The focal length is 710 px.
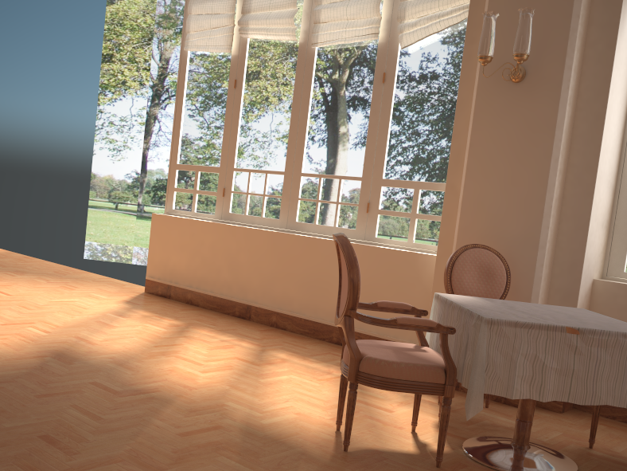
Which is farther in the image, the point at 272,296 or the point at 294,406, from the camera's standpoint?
the point at 272,296

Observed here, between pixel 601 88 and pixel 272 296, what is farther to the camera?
pixel 272 296

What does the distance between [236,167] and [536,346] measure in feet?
13.8

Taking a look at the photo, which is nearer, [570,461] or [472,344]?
[472,344]

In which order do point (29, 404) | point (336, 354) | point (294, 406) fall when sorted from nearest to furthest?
point (29, 404) < point (294, 406) < point (336, 354)

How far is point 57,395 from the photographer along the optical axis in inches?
131

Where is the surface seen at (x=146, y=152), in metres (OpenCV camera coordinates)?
(-3.03, -1.50, 12.84)

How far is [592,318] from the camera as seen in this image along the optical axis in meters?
3.18

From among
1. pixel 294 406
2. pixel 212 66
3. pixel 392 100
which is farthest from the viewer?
pixel 212 66

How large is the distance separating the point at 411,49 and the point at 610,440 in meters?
3.09

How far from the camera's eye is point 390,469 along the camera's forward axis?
9.39 feet

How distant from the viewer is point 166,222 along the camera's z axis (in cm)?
689

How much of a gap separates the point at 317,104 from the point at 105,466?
398 centimetres

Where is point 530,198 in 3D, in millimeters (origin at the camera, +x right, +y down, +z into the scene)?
(1268, -217, 4161)

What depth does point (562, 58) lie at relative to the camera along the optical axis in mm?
4084

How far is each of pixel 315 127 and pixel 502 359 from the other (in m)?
3.51

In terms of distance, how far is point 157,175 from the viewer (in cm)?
1287

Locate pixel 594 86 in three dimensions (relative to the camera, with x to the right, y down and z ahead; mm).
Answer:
(1609, -849, 4107)

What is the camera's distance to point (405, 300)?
5088 mm

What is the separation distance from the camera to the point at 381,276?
17.2ft

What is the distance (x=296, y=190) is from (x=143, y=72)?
7.80 m

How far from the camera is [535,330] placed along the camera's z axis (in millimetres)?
2784

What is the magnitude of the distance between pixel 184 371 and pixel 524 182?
2279 mm
